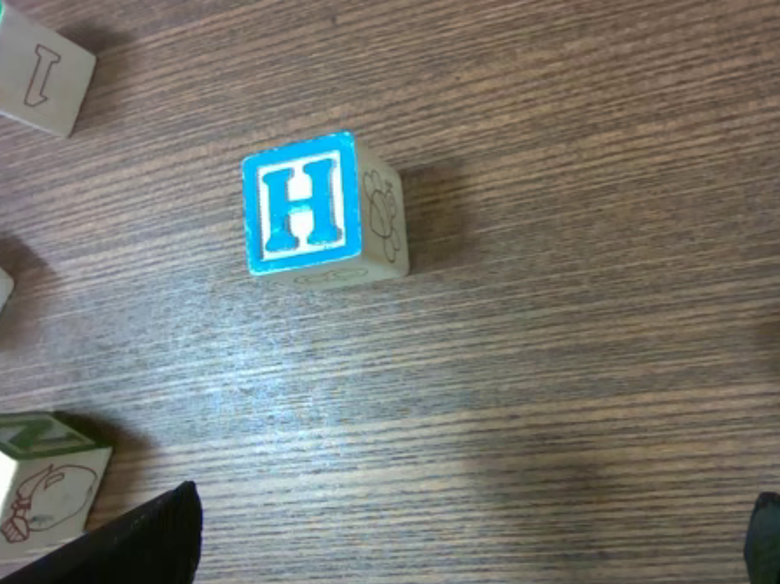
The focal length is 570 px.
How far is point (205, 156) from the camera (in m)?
0.177
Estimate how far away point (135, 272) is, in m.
0.180
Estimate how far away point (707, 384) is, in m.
0.135
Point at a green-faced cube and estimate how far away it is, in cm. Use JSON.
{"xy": [16, 469], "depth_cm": 14.9}
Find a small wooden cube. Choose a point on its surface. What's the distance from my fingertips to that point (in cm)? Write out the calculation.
Where the fingertips would meet: at (473, 520), depth ≈ 9.5 cm
Small wooden cube: at (323, 189), depth ≈ 13.1 cm
Forward = object depth - fingertip depth = 13.1 - 9.5 = 3.6 cm
Right of the fingertips ≈ -3.5 cm
Down from the fingertips ≈ -6.3 cm
Total distance = sqrt(forward^2 + right^2 + down^2) = sqrt(3.6^2 + (-3.5)^2 + (-6.3)^2) = 8.1 cm
